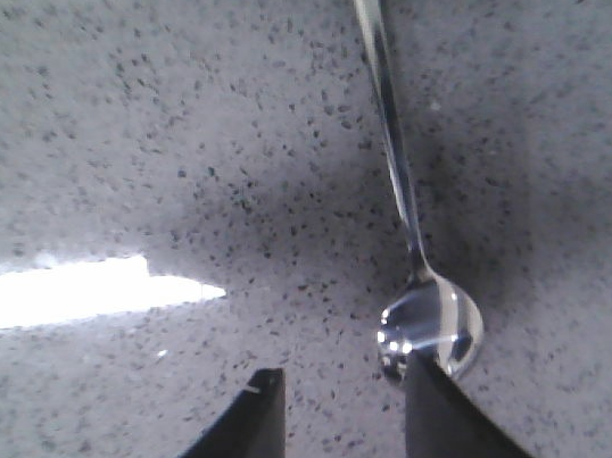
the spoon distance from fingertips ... 0.079 meters
